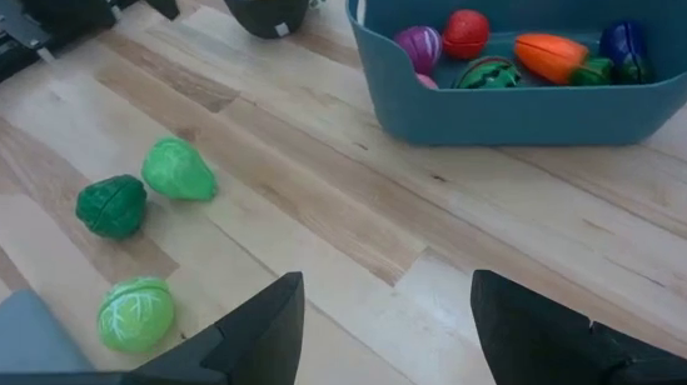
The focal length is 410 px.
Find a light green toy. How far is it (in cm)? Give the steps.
Location: (137, 311)
Edges: (135, 279), (135, 351)
Size in the image = 351 - 279 = 72 px
True size ≈ 4.7 cm
Depth = focal length × true size / size in the image = 410 × 4.7 / 72 = 26.8 cm
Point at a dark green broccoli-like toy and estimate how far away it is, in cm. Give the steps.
Location: (111, 201)
Edges: (110, 178), (110, 236)
Size in the image = 236 - 178 = 58 px
True size ≈ 4.8 cm
Depth = focal length × true size / size in the image = 410 × 4.8 / 58 = 33.9 cm
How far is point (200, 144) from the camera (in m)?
0.399
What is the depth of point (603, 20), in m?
0.398
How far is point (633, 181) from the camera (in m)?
0.319
